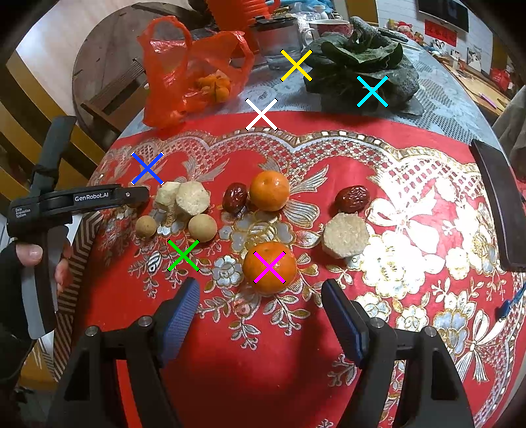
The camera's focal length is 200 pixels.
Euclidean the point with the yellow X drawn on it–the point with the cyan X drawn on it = 17.9 centimeters
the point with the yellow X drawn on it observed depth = 29.0 centimeters
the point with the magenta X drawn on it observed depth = 11.9 centimeters
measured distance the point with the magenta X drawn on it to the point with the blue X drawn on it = 25.9 centimeters
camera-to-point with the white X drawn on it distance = 23.9 centimeters
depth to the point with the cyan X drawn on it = 19.4 centimeters
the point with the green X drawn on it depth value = 17.7 centimeters
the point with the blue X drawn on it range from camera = 26.7 centimeters
